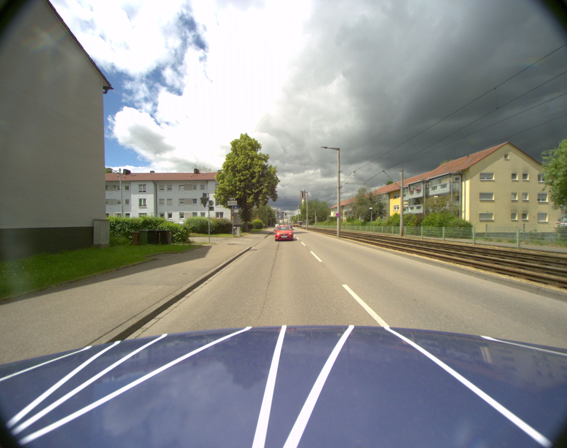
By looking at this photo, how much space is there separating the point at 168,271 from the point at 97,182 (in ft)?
27.1

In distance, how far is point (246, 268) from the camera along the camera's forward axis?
7.70 meters

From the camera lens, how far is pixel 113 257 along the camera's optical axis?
8.42 meters

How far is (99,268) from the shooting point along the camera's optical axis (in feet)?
21.0

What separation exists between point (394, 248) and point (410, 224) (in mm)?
12135

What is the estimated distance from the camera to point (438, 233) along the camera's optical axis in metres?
16.5

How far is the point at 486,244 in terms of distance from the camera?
14031 millimetres

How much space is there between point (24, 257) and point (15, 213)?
5.71ft

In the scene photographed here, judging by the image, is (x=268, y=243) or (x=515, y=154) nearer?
(x=268, y=243)

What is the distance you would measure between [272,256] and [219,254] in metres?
2.82

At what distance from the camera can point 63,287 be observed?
4.81 meters

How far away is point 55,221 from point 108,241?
8.52ft

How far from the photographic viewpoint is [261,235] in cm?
2651

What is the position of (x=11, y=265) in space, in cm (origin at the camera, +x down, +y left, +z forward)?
(138, 968, 707)

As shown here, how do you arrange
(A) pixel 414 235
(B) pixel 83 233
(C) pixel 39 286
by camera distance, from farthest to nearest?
(A) pixel 414 235 → (B) pixel 83 233 → (C) pixel 39 286

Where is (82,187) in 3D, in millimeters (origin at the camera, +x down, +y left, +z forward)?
(-1926, 10139, 9984)

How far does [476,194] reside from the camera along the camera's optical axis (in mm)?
25796

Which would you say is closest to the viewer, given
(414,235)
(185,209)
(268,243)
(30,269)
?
(30,269)

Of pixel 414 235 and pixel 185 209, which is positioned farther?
pixel 185 209

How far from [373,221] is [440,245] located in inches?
837

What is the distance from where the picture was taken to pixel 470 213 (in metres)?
25.8

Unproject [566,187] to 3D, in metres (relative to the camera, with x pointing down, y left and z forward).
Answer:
(-2.28, -16.67, 11.77)

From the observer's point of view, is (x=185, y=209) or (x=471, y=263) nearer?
(x=471, y=263)
